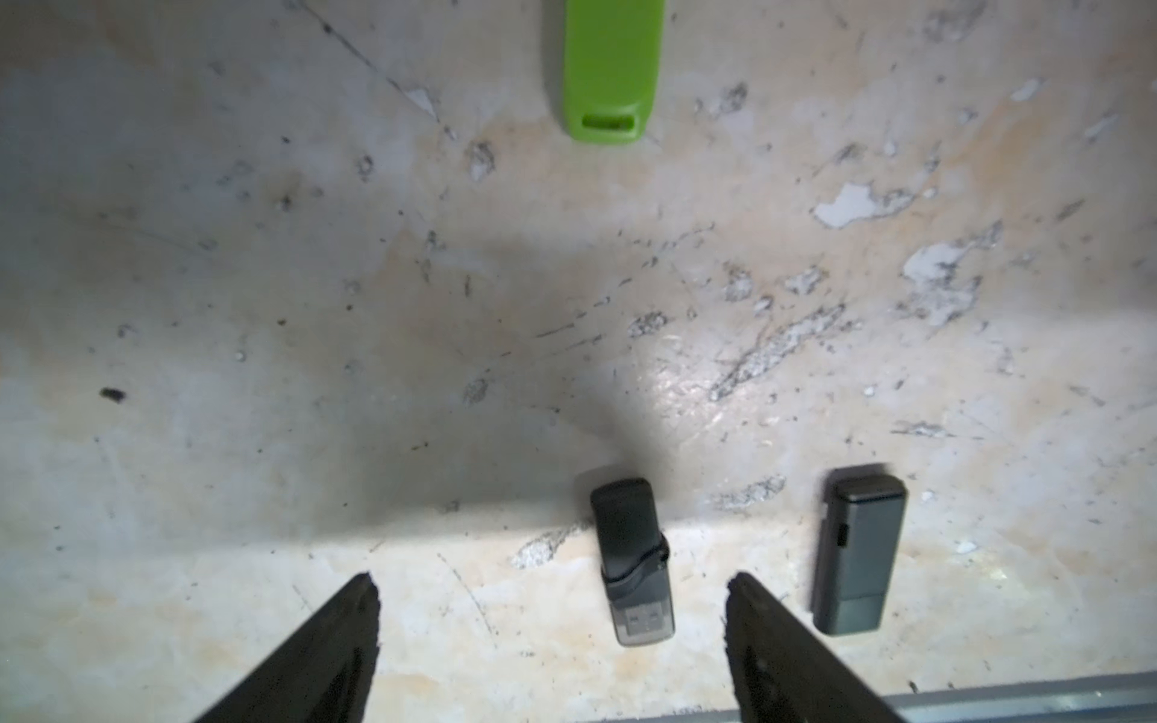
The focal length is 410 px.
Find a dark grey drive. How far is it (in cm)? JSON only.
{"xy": [859, 550], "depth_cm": 11.9}
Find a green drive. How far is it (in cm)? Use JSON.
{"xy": [611, 69], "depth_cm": 7.6}
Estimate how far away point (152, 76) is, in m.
0.079
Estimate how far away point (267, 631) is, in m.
0.125
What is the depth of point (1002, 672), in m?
0.152
